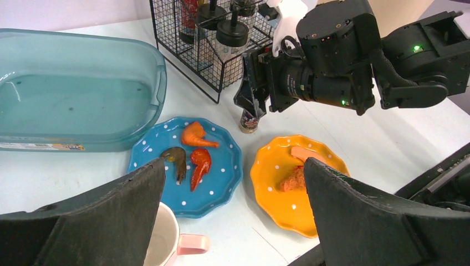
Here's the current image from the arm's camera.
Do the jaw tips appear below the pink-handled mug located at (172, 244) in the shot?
no

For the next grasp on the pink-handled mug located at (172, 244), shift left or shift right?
left

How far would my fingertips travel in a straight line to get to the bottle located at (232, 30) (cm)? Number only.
36.8

